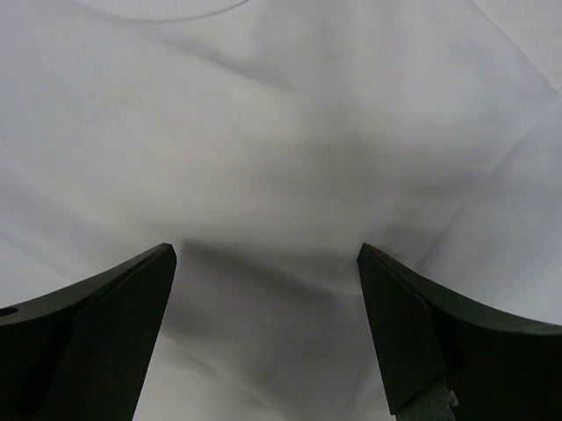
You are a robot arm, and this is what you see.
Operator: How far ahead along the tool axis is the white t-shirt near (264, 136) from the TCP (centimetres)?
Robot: 3.3 cm
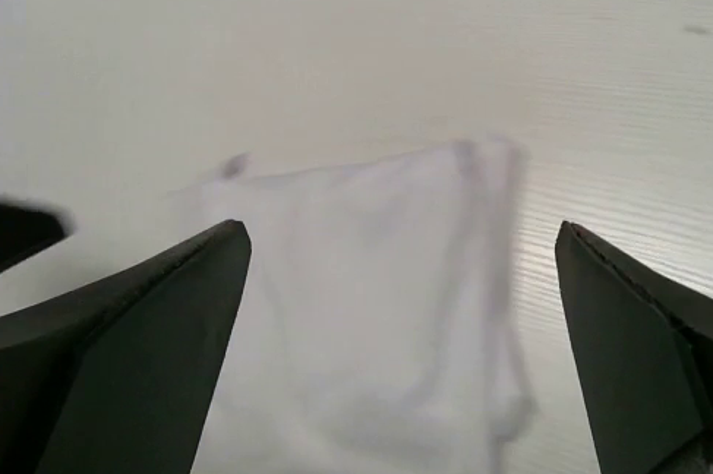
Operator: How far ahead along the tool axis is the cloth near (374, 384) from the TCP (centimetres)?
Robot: 3.0 cm
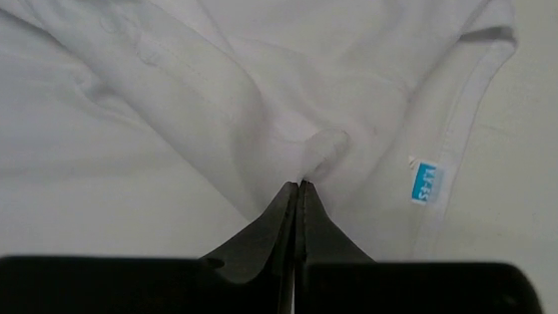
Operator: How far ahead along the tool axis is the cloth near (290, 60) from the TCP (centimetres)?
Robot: 9.0 cm
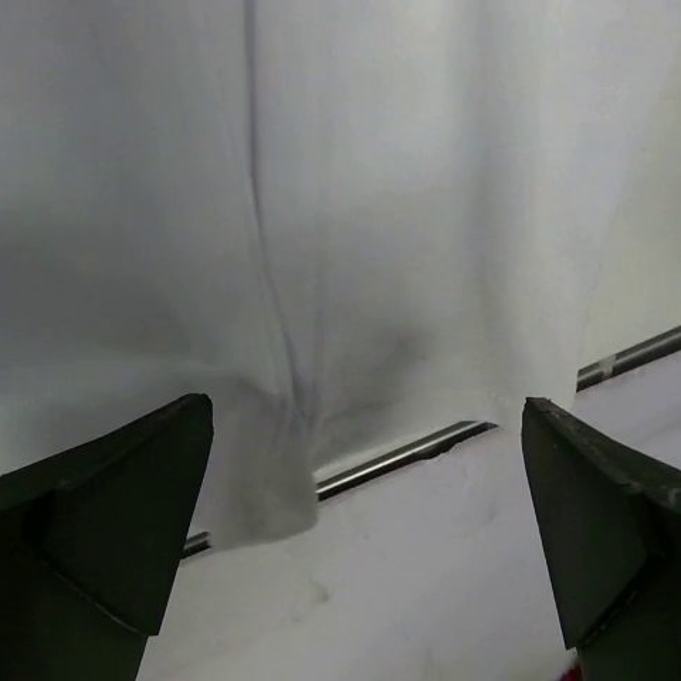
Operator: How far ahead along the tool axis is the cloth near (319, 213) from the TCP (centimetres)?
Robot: 3.8 cm
